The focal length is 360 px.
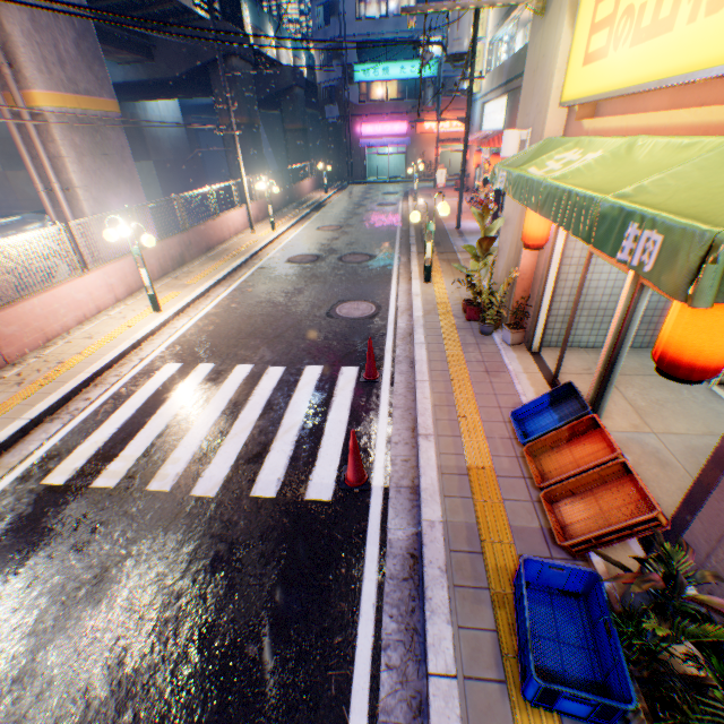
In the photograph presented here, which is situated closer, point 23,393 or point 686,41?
point 686,41

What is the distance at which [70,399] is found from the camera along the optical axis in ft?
21.6

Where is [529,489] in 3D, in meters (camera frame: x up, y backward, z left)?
(-1.52, -4.33, -2.01)

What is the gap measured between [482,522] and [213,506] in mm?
3254

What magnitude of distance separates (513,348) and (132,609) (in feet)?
22.7

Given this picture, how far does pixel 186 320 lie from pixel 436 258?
8327 mm

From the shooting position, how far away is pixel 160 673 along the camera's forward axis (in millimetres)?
3123

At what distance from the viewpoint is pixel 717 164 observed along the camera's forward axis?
7.57 ft

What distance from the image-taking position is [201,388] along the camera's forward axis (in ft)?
22.4

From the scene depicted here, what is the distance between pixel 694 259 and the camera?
176cm

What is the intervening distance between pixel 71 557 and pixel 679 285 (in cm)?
594

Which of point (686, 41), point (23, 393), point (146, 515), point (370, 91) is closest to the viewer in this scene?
point (686, 41)

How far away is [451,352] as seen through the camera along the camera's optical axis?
23.4 feet

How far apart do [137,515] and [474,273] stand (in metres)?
7.02

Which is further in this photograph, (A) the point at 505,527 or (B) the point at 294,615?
(A) the point at 505,527

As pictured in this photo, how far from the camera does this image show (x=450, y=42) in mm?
12680

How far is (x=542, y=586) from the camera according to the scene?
133 inches

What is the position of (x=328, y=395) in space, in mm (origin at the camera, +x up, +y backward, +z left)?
(-596, -6461, 596)

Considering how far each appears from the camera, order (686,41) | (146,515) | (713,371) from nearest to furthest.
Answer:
1. (713,371)
2. (686,41)
3. (146,515)

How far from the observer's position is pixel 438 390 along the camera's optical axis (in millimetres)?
6090

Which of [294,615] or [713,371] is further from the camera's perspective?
[294,615]

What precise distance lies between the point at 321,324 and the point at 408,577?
6349 millimetres

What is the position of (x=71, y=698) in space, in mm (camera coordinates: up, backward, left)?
(-2793, -3004, 2408)
